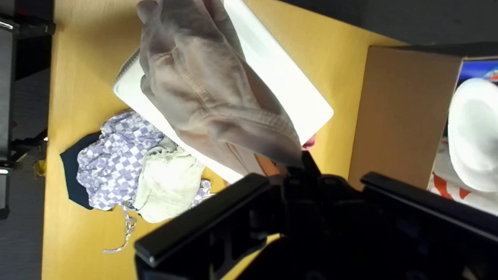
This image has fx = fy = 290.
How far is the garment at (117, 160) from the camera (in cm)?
61.0
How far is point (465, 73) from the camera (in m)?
0.587
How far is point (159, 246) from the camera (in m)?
0.086
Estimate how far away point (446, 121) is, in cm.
55.2
